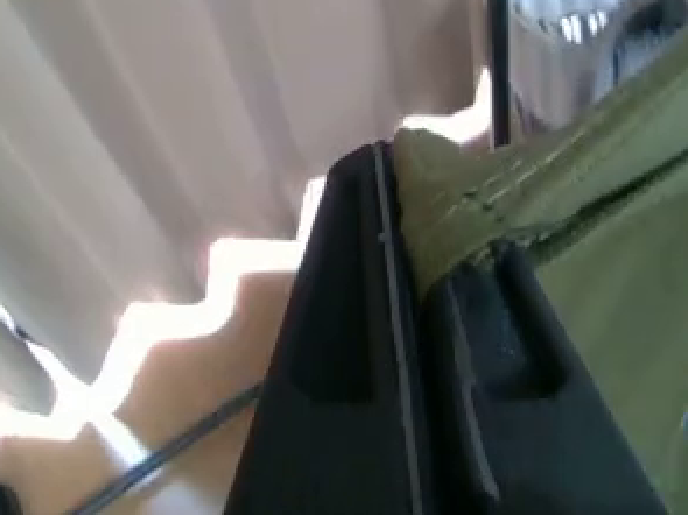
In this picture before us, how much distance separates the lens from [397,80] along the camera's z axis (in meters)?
1.112

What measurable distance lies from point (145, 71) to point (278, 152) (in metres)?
0.248

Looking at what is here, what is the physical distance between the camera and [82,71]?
0.816 meters

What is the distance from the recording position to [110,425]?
1076 mm

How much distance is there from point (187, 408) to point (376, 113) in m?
0.508

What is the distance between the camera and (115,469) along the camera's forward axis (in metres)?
1.039

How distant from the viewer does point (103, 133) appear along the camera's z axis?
2.879 feet

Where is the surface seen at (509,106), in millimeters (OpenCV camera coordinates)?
(184, -171, 843)

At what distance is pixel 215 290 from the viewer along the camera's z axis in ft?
3.830

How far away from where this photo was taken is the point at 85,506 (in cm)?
100.6

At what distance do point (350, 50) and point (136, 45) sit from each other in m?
0.303

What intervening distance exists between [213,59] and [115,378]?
499 mm

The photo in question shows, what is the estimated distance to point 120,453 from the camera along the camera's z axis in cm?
105.1

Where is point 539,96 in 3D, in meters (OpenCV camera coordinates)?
(0.215, -0.179, 0.829)

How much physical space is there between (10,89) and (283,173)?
0.411 meters

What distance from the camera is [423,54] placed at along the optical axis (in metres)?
1.109

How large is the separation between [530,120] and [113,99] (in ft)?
1.594

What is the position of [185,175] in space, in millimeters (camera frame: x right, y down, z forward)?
(-215, -111, 1014)
